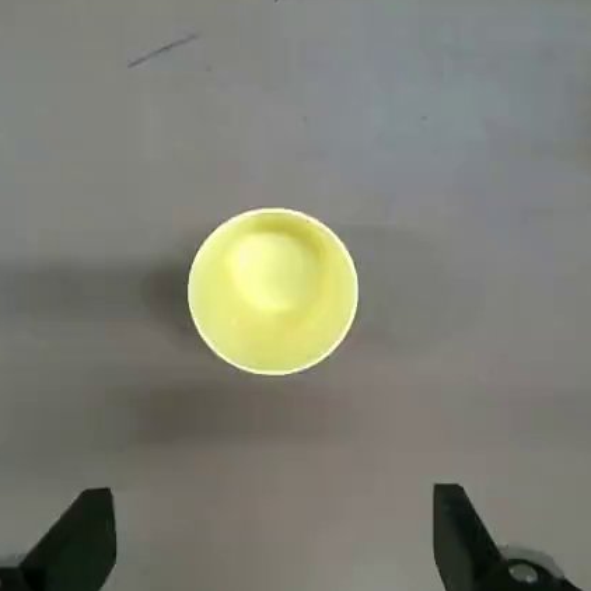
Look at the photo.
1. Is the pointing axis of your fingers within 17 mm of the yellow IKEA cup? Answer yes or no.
No.
